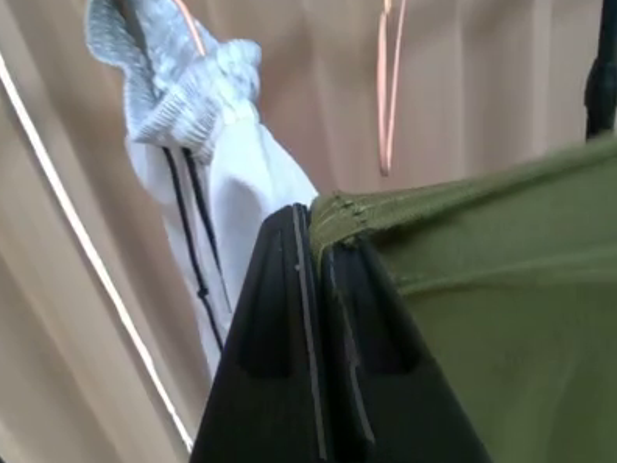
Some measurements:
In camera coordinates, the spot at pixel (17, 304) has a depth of 63.6 centimeters.
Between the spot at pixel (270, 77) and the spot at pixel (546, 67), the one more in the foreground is the spot at pixel (270, 77).
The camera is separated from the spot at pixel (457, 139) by 78.8 centimeters.
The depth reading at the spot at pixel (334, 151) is 72.1 centimeters.
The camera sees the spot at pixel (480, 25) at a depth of 72.6 centimeters.
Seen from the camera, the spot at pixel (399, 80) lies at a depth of 71.7 centimeters.
